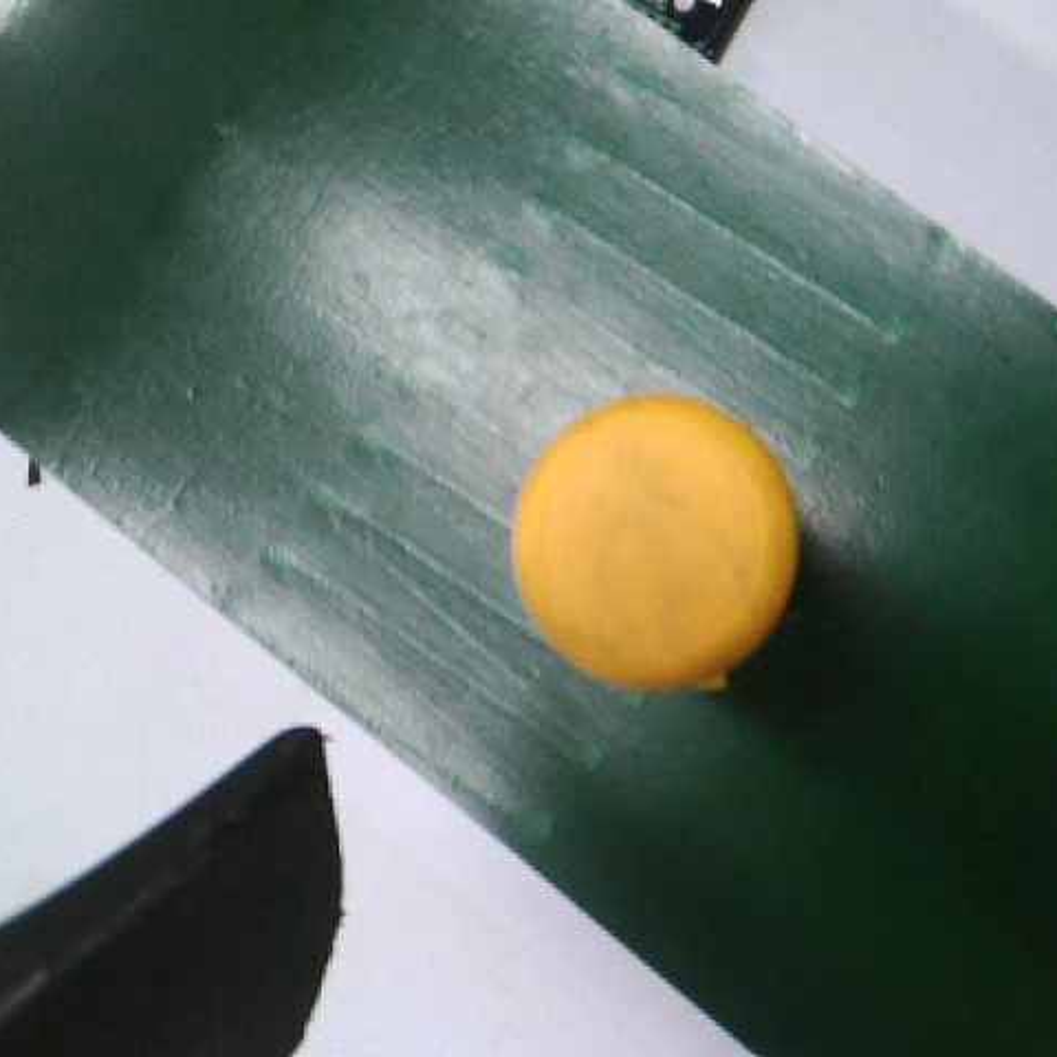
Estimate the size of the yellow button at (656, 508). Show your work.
True span: about 3.8 cm
Endpoints: (656, 395), (656, 688)
Apparent span = 688 - 395 = 293 px
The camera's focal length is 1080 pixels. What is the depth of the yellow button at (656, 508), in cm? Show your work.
Depth = focal length * true span / apparent span = 1080 * 3.8 / 293 = 14.0 cm
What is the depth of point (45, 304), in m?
0.231
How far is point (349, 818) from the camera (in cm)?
28.8
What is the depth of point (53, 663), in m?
0.296
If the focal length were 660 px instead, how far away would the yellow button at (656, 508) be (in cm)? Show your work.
Depth = focal length * true span / apparent span = 660 * 3.8 / 293 = 8.6 cm
